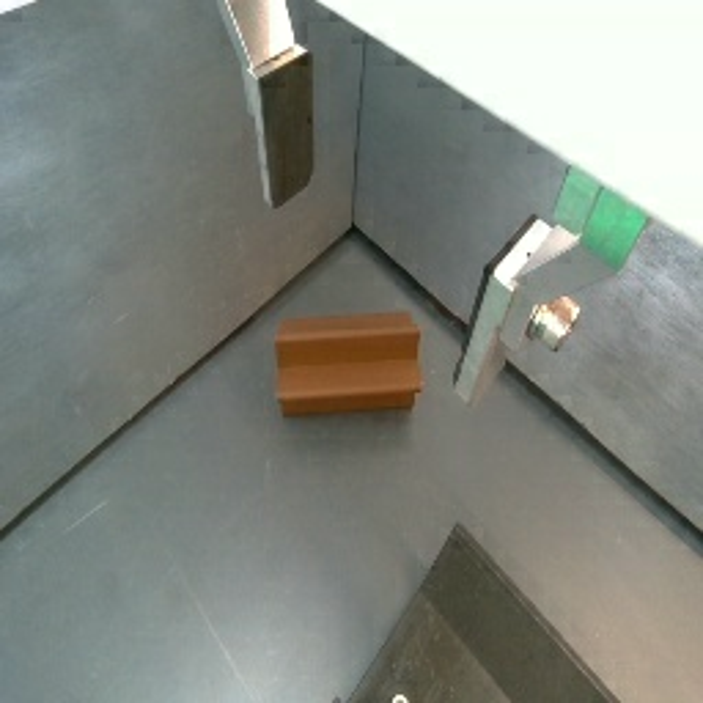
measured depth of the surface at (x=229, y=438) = 31.7 cm
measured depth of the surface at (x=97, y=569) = 27.3 cm
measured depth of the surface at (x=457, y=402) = 33.2 cm
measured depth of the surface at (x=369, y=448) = 31.4 cm
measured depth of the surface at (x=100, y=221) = 29.9 cm
